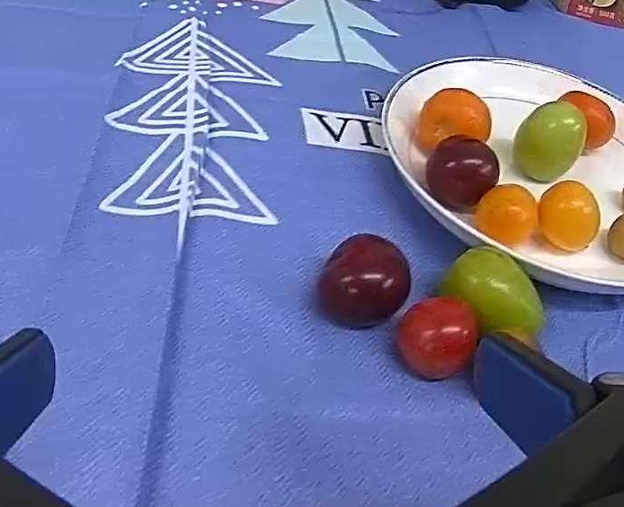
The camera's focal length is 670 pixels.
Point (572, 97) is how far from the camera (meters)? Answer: approximately 0.375 m
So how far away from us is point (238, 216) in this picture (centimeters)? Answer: approximately 29.9 cm
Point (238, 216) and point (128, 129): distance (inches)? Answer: approximately 3.2 in
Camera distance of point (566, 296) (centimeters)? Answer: approximately 29.9 cm
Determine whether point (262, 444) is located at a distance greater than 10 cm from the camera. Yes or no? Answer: yes
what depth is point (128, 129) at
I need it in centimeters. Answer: approximately 32.7 cm
